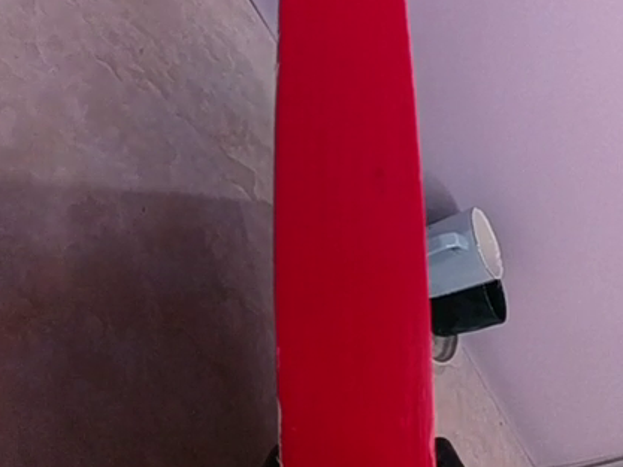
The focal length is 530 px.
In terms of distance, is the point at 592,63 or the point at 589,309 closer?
the point at 592,63

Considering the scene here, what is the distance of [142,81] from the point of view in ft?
1.220

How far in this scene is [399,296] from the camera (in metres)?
0.068

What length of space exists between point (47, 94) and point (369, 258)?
299mm

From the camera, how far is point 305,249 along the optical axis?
0.229 ft

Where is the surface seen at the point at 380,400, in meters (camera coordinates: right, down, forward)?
(0.009, 0.022, 0.065)

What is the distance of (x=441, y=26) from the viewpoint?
1.752 ft

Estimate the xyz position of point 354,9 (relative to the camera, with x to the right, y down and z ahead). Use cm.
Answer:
(0.6, -3.4, 7.6)

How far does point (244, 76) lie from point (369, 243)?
453 millimetres

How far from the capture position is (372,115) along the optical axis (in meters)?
0.073

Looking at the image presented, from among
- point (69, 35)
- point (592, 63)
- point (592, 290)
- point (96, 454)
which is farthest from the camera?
point (592, 290)

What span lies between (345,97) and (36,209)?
0.252 m

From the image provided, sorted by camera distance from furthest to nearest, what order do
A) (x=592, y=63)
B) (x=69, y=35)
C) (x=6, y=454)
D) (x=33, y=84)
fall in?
(x=592, y=63) > (x=69, y=35) > (x=33, y=84) > (x=6, y=454)

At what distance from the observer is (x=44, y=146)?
0.285 metres

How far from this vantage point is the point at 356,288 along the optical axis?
6.8 cm

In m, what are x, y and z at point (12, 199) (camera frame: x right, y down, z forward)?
(-0.164, -0.017, 0.257)

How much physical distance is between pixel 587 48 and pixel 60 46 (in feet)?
1.678

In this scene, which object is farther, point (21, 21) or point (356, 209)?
point (21, 21)

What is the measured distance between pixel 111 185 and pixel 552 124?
0.476 m

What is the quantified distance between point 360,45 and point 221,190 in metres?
0.346

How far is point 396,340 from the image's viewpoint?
0.066 meters

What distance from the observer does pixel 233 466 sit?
0.326m

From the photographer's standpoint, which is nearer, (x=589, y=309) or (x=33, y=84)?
(x=33, y=84)
